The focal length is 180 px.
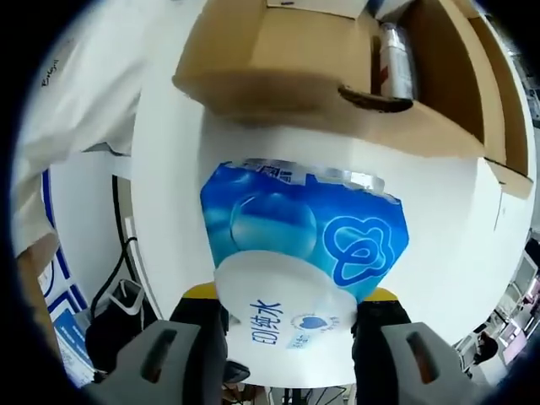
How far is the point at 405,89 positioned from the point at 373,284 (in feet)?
0.444

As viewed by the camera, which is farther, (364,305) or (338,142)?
(338,142)

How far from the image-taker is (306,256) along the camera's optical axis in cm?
6.2

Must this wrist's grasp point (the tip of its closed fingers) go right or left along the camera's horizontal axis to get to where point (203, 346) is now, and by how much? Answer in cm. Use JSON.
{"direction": "left", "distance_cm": 4.3}

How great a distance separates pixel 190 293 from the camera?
0.257 feet

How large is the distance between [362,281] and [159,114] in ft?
0.720

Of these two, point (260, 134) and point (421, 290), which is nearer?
point (260, 134)

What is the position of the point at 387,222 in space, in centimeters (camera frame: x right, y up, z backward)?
(4.1, -0.6, -6.1)

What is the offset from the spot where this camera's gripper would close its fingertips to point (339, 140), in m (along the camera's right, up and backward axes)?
(0.034, 0.110, -0.006)

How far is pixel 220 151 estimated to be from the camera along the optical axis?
0.141 m

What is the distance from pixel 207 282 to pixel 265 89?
193 millimetres

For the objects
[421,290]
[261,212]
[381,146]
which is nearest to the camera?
[261,212]

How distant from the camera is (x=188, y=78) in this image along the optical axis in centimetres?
4.5

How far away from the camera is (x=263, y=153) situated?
139mm

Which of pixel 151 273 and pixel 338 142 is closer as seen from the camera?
pixel 338 142

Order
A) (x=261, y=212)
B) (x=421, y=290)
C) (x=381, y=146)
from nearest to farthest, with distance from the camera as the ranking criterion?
(x=261, y=212)
(x=381, y=146)
(x=421, y=290)

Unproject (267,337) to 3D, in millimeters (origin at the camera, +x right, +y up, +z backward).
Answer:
(-8, -64, -69)

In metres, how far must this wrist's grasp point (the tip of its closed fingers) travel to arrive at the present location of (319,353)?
0.200

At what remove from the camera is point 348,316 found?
7.0 cm

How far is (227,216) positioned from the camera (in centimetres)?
6.3

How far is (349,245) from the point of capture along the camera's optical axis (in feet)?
0.203

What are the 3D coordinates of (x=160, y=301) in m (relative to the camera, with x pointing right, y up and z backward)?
(-0.190, -0.146, -0.194)

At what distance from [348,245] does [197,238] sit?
150 millimetres

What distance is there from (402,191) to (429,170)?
43mm

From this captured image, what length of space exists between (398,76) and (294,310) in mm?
167

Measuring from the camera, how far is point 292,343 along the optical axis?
2.74 inches

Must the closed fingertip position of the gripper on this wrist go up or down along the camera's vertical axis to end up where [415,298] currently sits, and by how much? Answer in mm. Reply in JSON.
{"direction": "down", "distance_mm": 73}
